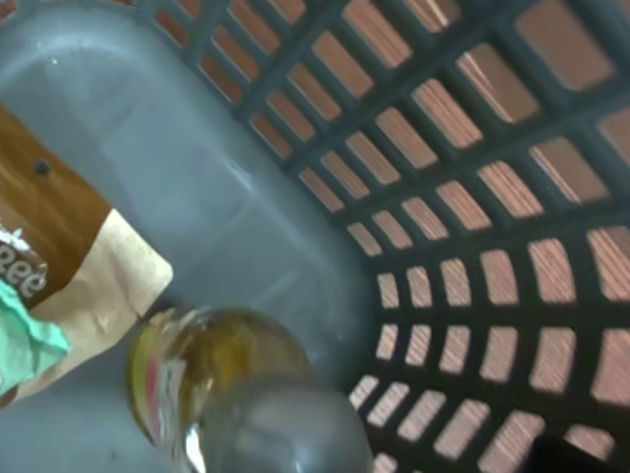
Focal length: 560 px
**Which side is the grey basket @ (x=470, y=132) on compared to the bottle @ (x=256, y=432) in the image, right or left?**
right

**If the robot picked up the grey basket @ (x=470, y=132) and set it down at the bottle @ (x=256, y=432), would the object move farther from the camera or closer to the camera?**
closer

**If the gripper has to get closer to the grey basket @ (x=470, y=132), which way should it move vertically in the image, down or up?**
up

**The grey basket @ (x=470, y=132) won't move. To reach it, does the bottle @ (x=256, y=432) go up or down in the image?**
up

